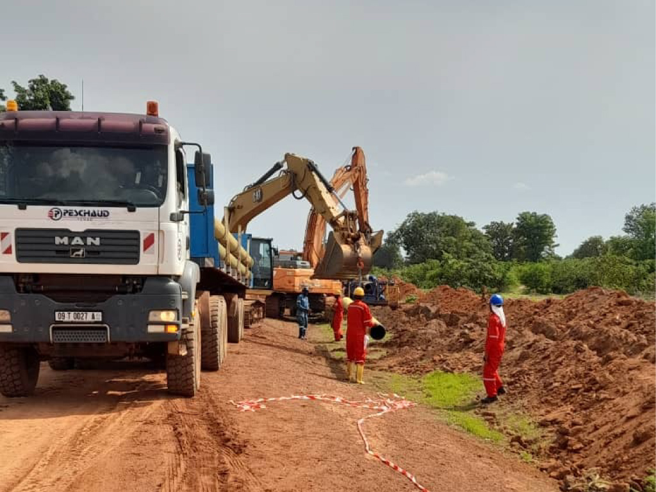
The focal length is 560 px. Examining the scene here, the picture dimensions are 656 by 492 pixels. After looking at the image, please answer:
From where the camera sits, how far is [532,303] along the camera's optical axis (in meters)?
18.1

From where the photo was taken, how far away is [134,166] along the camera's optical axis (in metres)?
6.67

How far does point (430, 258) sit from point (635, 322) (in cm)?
6093

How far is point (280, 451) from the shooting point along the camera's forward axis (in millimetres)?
5449

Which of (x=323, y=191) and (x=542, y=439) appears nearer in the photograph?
(x=542, y=439)

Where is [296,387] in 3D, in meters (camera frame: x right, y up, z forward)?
(-0.49, -2.24, 8.91)

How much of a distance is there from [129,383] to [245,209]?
9.29 metres

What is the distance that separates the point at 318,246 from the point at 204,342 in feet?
43.3

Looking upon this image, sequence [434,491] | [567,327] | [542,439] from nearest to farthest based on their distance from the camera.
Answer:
[434,491], [542,439], [567,327]

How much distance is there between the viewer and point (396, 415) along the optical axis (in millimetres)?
7941

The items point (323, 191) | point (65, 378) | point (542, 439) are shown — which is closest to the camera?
point (542, 439)

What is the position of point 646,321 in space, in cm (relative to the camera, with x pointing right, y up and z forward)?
(588, -139, 1039)

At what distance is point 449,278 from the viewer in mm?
40750

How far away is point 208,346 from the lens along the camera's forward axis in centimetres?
912

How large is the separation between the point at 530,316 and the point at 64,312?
1232 cm

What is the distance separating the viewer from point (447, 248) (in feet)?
221

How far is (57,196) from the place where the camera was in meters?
6.38

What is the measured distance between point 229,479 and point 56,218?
3.57 metres

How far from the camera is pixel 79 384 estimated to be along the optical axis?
8.36m

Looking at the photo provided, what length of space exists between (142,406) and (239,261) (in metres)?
9.31

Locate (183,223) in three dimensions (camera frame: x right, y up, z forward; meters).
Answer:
(-1.87, 0.29, 7.26)

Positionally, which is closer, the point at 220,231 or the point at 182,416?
the point at 182,416
